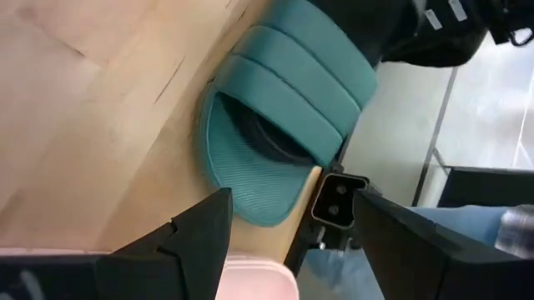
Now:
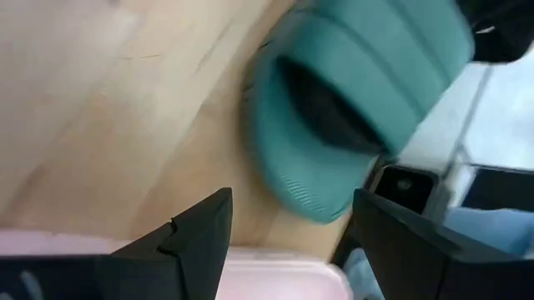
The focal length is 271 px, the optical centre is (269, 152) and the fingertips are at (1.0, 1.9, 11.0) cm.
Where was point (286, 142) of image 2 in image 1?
[233, 160]
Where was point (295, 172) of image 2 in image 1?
[242, 185]
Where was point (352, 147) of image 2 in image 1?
[290, 161]
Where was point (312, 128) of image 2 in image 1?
[254, 147]
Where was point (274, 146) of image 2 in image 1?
[222, 164]
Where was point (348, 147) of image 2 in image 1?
[287, 161]
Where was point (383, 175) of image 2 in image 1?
[325, 182]
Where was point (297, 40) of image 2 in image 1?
[232, 78]
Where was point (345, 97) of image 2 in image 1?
[274, 122]
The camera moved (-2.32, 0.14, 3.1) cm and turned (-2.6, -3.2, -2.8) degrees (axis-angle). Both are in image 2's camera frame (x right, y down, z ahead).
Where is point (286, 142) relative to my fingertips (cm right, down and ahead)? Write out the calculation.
In image 1: (233, 160)
Lens distortion: small
Without the rotation = (233, 160) rotated by (2.6, 3.2, 2.8) degrees = (248, 146)
Disparity in x = 248 − 286 = -38 px
Pixels from centre = 248 − 269 = -21 px
Depth = (focal length × move right − pixels from centre × move ahead) ÷ disparity = (271 × (-2.32) − (-21) × 3.1) ÷ (-38) = (-628.72 − (-65.1)) ÷ (-38) = -563.62 ÷ (-38) = 14.8 cm
Right of the camera = (x − centre x) × depth ÷ focal length = (286 − 269) × 14.8 ÷ 271 = 0.9 cm
Down from the camera = (y − centre y) × depth ÷ focal length = (142 − 152) × 14.8 ÷ 271 = -0.5 cm
From the fingertips = (right, down, depth) − fingertips = (0.9, -0.5, 14.8) − (1.0, 1.9, 11.0) = (-0.1, -2.4, 3.8) cm
Between the fingers? no
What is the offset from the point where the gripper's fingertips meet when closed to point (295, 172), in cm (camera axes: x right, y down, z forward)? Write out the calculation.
In image 1: (242, 185)
Lens distortion: small
Without the rotation = (242, 185) rotated by (2.6, 3.2, 2.8) degrees = (256, 171)
Disparity in x = 256 − 295 = -39 px
Pixels from centre = 256 − 269 = -13 px
Depth = (focal length × move right − pixels from centre × move ahead) ÷ disparity = (271 × (-2.32) − (-13) × 3.1) ÷ (-39) = (-628.72 − (-40.3)) ÷ (-39) = -588.42 ÷ (-39) = 15.1 cm
Right of the camera = (x − centre x) × depth ÷ focal length = (295 − 269) × 15.1 ÷ 271 = 1.4 cm
Down from the camera = (y − centre y) × depth ÷ focal length = (172 − 152) × 15.1 ÷ 271 = 1.1 cm
From the fingertips = (right, down, depth) − fingertips = (1.4, 1.1, 15.1) − (1.0, 1.9, 11.0) = (0.4, -0.8, 4.1) cm
Between the fingers? no
